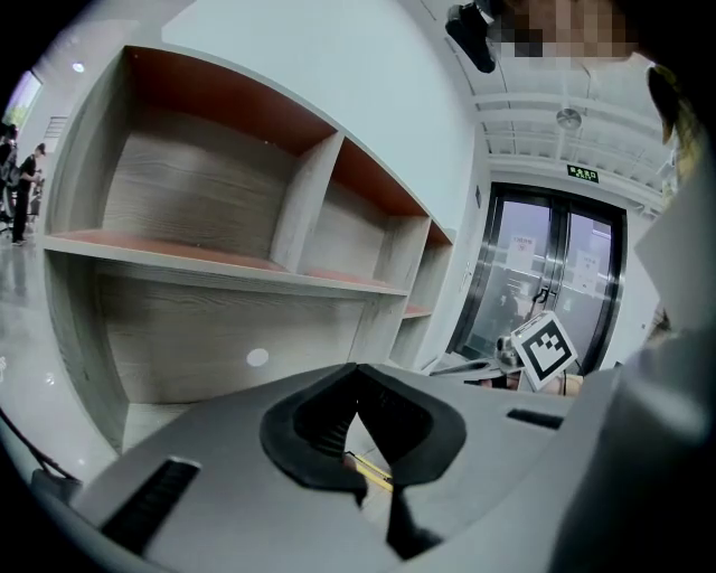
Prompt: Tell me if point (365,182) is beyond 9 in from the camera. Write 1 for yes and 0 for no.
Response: 1

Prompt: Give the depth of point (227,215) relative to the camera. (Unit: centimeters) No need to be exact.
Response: 23 cm.

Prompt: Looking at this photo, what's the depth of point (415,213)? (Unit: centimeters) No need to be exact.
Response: 42 cm.

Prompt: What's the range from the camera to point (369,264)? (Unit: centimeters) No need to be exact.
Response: 50 cm.

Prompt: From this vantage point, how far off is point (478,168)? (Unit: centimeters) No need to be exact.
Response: 122 cm.

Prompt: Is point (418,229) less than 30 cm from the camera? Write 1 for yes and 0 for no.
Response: 0

